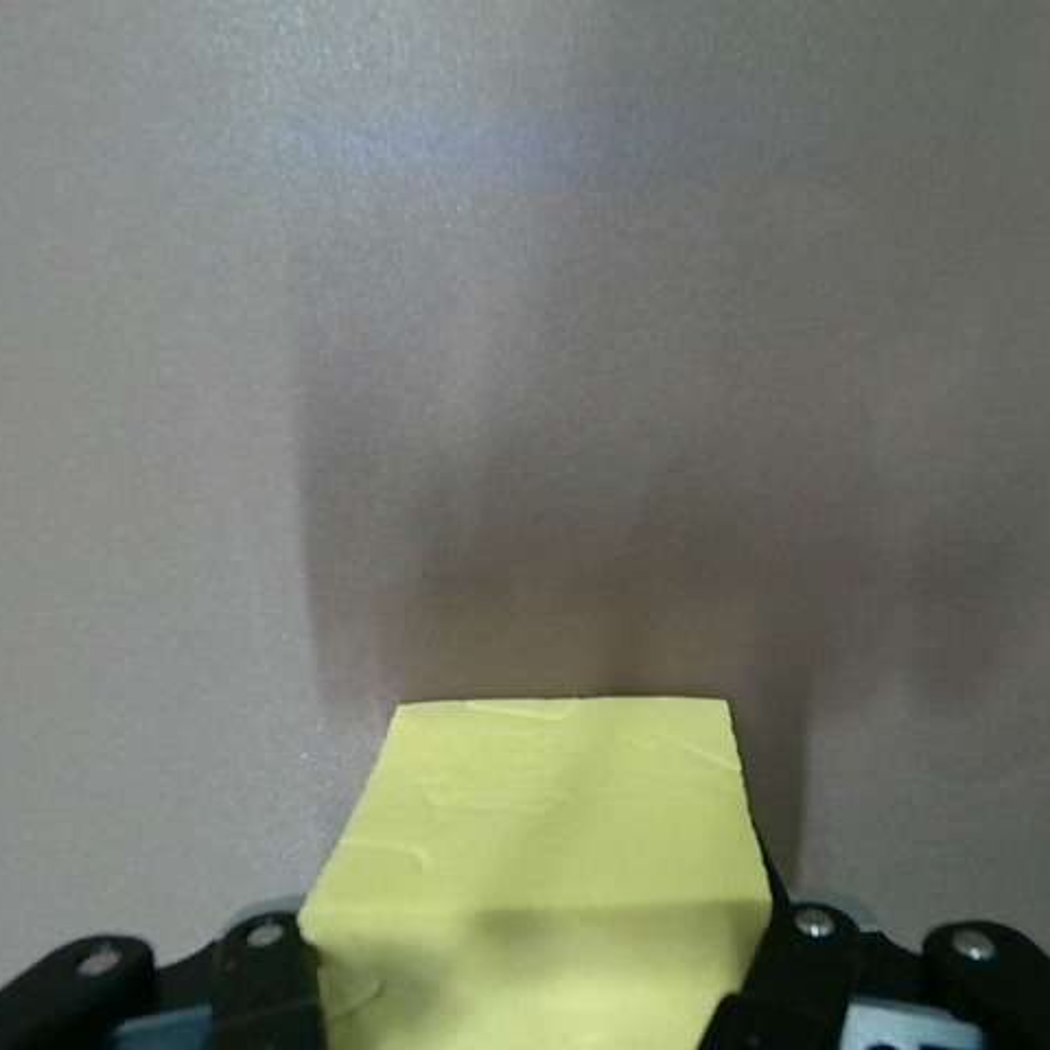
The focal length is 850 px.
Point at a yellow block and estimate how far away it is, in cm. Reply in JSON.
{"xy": [543, 876], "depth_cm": 11.3}
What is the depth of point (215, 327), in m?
0.147
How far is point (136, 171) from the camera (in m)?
0.140
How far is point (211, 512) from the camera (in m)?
0.153
